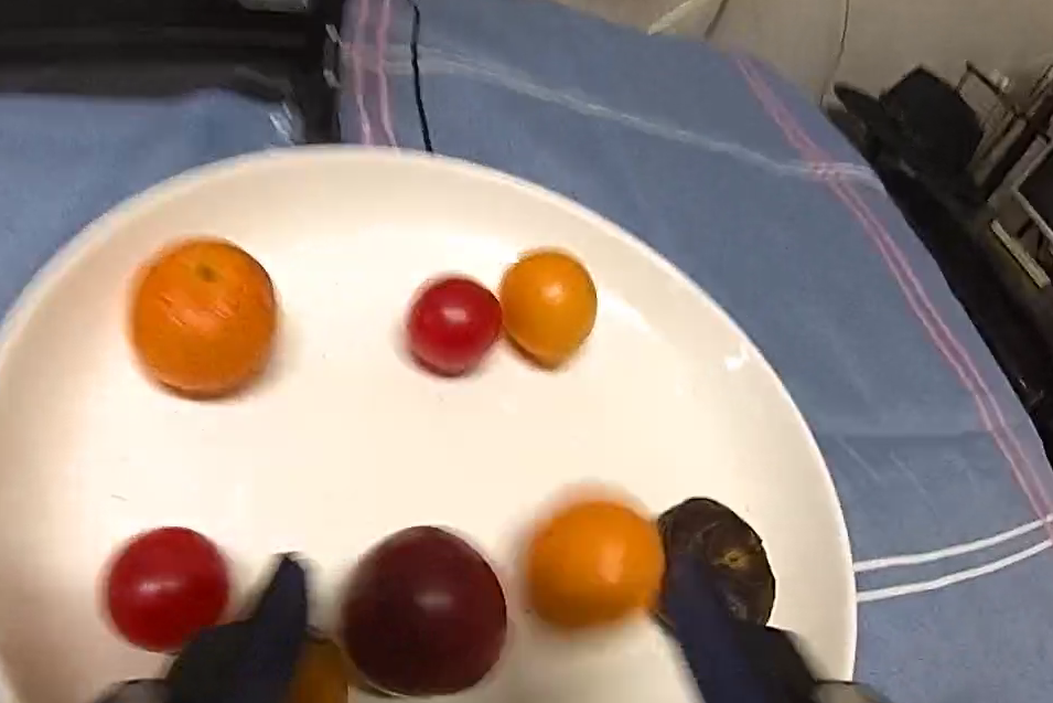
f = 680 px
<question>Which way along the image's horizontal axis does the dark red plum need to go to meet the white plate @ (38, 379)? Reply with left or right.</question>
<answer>left</answer>
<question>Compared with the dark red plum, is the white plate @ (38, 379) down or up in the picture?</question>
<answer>up</answer>
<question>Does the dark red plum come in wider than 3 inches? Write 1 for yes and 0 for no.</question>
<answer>0</answer>
